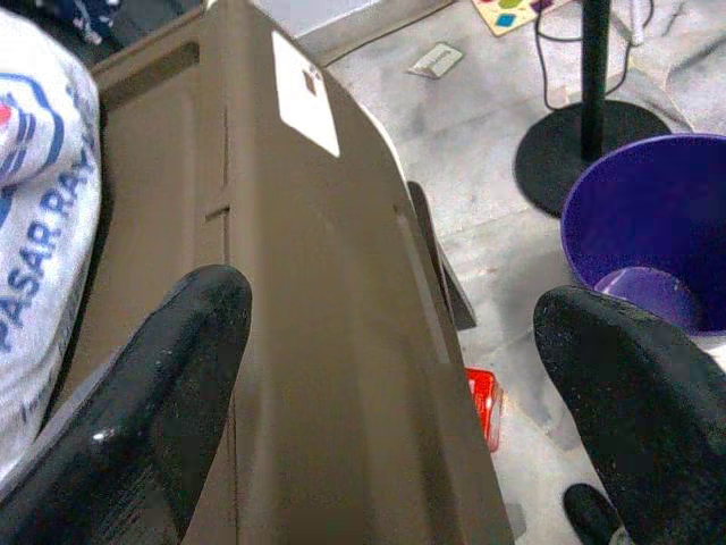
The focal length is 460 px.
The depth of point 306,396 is 187 millimetres.
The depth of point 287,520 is 154 millimetres.
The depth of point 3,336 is 201 millimetres.
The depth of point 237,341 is 94 millimetres.
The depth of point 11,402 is 202 millimetres.
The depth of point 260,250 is 203 millimetres.
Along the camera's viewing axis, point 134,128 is 306 millimetres out.
